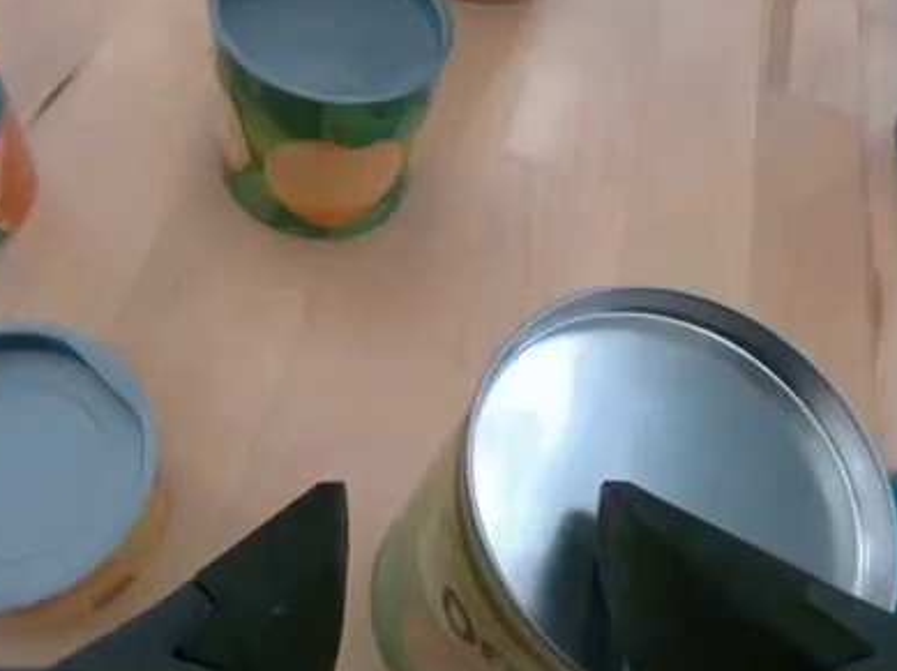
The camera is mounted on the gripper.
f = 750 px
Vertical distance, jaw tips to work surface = 3.5 inches
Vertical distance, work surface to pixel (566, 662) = 3.6 inches
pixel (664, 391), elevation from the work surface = 3.6 inches
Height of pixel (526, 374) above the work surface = 3.6 inches
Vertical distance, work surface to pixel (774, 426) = 3.5 inches
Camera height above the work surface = 7.5 inches
